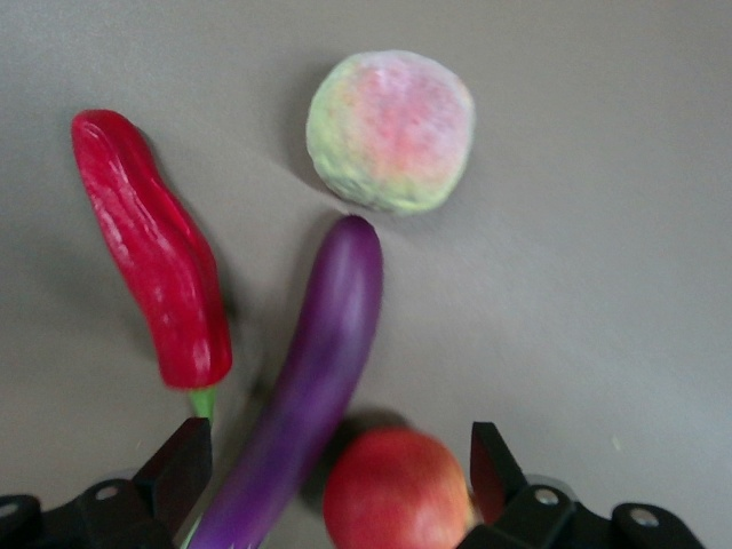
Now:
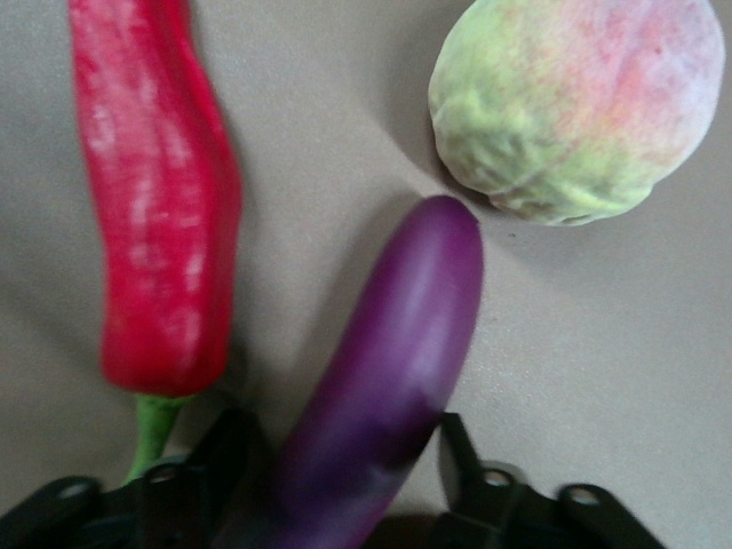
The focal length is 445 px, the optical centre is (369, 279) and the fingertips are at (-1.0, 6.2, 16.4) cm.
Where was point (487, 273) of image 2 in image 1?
[384, 252]
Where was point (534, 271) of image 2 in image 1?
[413, 240]
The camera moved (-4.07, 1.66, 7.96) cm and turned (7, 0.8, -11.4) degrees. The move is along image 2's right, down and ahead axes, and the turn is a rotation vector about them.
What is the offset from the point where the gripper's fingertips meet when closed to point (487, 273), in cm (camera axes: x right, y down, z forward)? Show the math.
In image 1: (384, 252)
Lens distortion: small
Without the rotation = (384, 252) rotated by (-7, -0.8, 11.4) degrees = (377, 309)
Shift in x = 377 - 487 = -110 px
Pixels from centre = 377 - 369 = 8 px
Depth = (focal length · move right - pixels from centre · move ahead) / shift = (445 · (-4.07) - 8 · 7.96) / (-110) = (-1811.15 - 63.68) / (-110) = -1874.83 / (-110) = 17.0 cm
Right of the camera = (x - centre x) · depth / focal length = (487 - 369) · 17.0 / 445 = 4.5 cm
Down from the camera = (y - centre y) · depth / focal length = (273 - 279) · 17.0 / 445 = -0.2 cm
From the fingertips = (right, down, depth) - fingertips = (4.5, -0.2, 17.0) - (-1.0, 6.2, 16.4) = (5.5, -6.4, 0.6) cm
Would the fingertips close on that exact spot? no
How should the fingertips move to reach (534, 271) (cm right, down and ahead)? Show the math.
In image 1: (413, 240)
Lens distortion: small
Without the rotation = (413, 240) rotated by (-7, -0.8, 11.4) degrees = (408, 303)
Shift in x = 408 - 534 = -126 px
Pixels from centre = 408 - 369 = 39 px
Depth = (focal length · move right - pixels from centre · move ahead) / shift = (445 · (-4.07) - 39 · 7.96) / (-126) = (-1811.15 - 310.44) / (-126) = -2121.59 / (-126) = 16.8 cm
Right of the camera = (x - centre x) · depth / focal length = (534 - 369) · 16.8 / 445 = 6.2 cm
Down from the camera = (y - centre y) · depth / focal length = (271 - 279) · 16.8 / 445 = -0.3 cm
From the fingertips = (right, down, depth) - fingertips = (6.2, -0.3, 16.8) - (-1.0, 6.2, 16.4) = (7.2, -6.5, 0.4) cm
Would the fingertips close on that exact spot? no
